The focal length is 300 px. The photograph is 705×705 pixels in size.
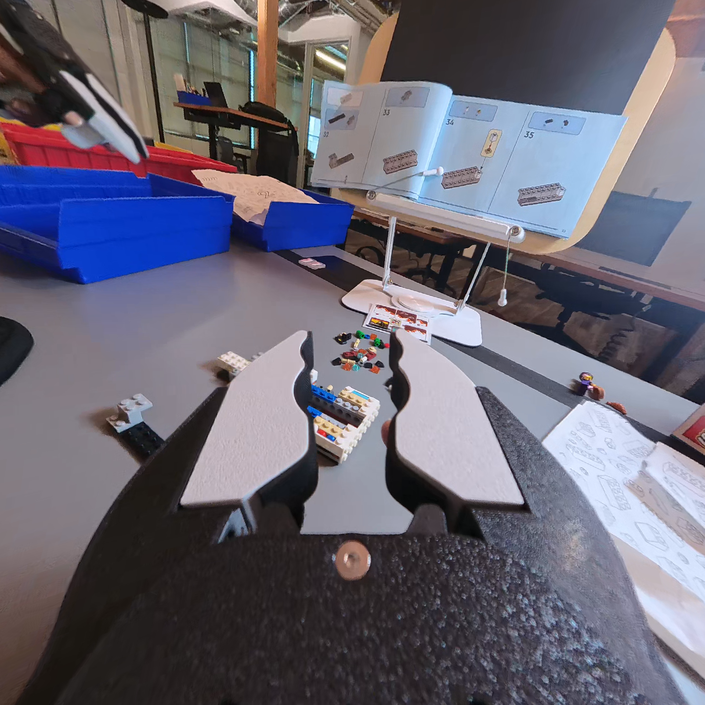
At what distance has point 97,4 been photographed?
4.55m

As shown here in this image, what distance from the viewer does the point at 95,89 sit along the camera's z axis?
1.173ft

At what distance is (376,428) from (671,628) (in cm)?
20.0

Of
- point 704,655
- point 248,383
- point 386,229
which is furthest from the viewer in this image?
point 386,229

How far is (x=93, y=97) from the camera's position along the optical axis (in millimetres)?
344

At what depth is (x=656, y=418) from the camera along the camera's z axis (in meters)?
0.36

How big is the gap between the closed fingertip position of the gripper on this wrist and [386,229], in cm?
201.4

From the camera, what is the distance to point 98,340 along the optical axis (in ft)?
0.96

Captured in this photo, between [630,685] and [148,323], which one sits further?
[148,323]

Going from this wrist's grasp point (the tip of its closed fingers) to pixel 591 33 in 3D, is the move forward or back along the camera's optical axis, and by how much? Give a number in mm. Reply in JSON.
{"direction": "forward", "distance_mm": 169}

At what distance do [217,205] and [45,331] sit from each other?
0.33 m

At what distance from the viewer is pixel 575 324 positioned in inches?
115.83

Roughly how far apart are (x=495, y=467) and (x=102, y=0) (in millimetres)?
7957

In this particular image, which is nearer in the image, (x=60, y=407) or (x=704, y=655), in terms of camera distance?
(x=704, y=655)

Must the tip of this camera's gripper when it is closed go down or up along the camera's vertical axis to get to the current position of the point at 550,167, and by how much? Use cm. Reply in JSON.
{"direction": "up", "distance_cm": 20.4}

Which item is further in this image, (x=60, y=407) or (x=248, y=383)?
(x=60, y=407)

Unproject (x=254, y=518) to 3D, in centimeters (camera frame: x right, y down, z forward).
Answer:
(-2.1, 3.6, 6.4)

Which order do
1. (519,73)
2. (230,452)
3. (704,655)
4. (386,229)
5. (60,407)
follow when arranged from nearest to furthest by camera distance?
(230,452)
(704,655)
(60,407)
(519,73)
(386,229)

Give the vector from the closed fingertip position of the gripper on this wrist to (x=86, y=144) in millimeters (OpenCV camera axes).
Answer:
(-324, -245, 217)

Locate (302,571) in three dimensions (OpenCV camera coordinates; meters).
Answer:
(-0.008, 0.036, 0.048)

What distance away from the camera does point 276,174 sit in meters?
3.28

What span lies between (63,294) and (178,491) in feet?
1.41

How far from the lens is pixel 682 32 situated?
3512mm

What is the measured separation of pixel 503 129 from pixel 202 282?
0.45 meters

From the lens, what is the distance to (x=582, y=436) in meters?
0.29

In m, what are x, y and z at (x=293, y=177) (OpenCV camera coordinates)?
(-0.687, -2.049, 3.472)

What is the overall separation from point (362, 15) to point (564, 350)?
5.24 m
